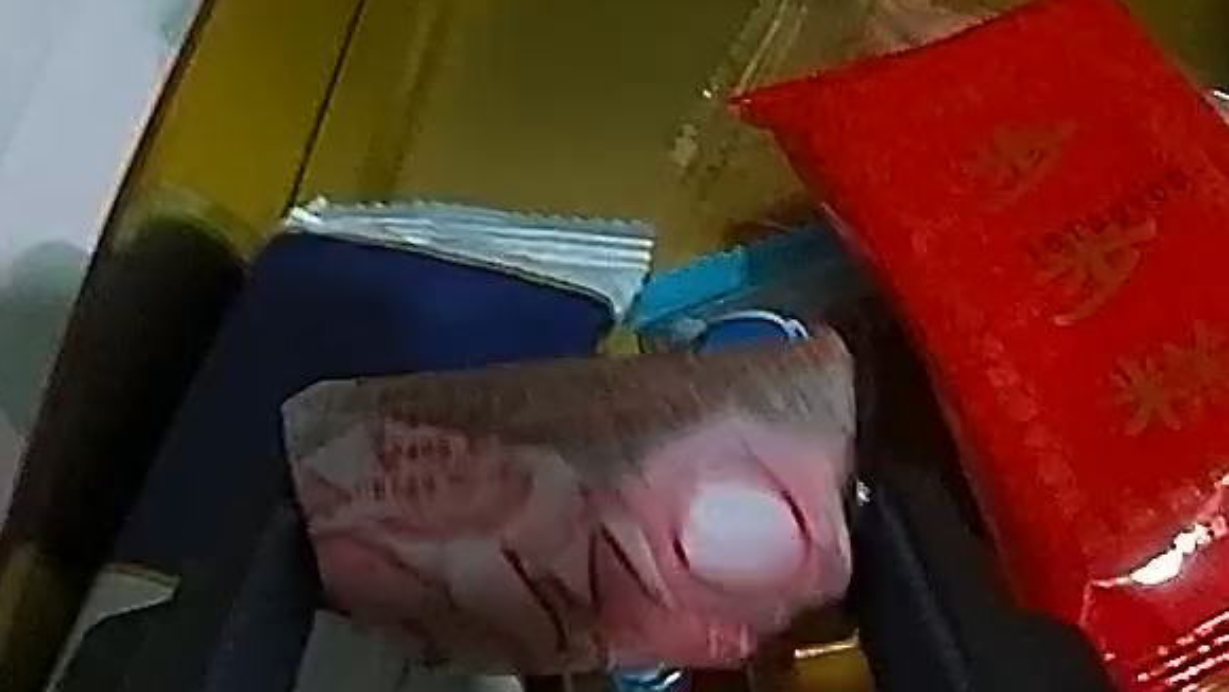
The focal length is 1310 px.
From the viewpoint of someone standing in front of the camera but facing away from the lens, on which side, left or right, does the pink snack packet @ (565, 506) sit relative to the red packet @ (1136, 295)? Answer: left
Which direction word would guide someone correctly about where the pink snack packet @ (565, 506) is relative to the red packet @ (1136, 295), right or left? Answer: left
